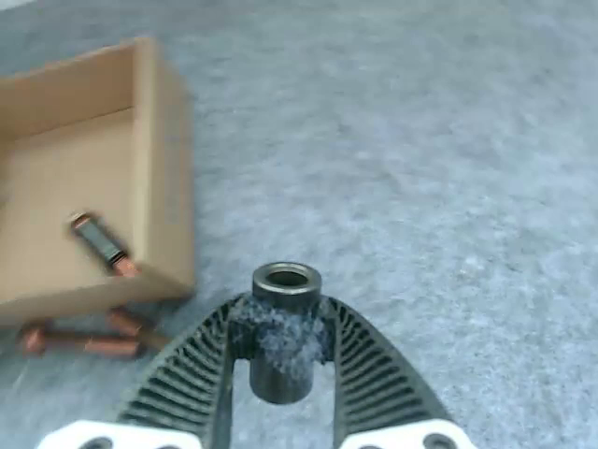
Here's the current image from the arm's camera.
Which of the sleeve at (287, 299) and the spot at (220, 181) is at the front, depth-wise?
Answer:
the sleeve at (287, 299)
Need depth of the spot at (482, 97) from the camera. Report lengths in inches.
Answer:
9.7in
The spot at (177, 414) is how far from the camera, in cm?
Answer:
8.0cm
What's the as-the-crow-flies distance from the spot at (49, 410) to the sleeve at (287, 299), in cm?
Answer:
21.2cm
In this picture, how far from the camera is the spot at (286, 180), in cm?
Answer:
25.7cm
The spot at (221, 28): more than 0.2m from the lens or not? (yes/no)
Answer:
yes
